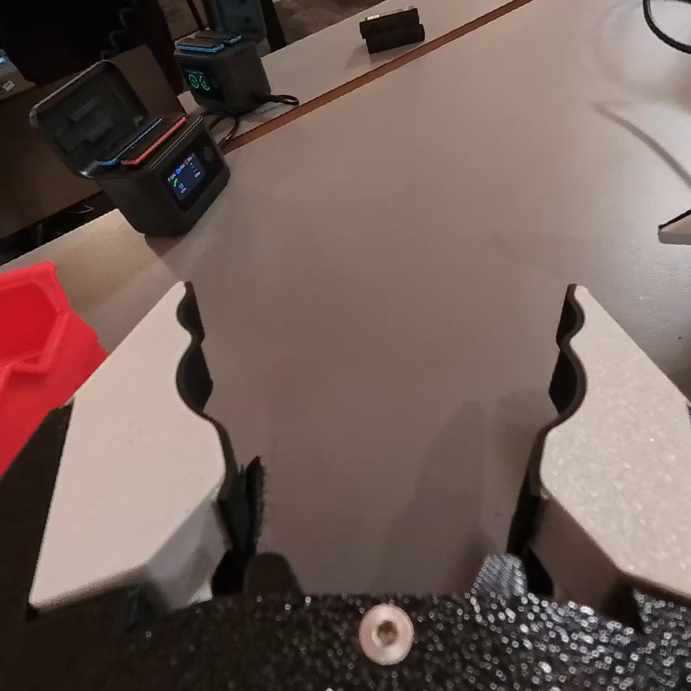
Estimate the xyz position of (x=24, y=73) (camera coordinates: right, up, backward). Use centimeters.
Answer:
(-108.0, 92.9, -158.0)

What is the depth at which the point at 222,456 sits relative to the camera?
0.255 feet

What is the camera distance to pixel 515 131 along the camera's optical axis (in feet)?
0.94

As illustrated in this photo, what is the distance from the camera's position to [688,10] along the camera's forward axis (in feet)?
1.06

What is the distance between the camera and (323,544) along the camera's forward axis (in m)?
0.17

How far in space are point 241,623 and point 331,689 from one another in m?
0.01

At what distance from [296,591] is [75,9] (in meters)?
1.86

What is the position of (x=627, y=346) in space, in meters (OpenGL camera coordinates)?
(0.064, 0.000, -0.096)

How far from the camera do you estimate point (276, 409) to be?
20.7cm

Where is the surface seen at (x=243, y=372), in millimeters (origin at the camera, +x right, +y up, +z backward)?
(-48, -13, -226)

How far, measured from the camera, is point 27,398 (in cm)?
11.1

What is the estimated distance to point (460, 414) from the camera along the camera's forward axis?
181mm

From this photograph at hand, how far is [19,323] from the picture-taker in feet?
0.45

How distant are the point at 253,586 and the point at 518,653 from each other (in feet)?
0.11

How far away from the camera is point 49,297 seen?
0.13 m
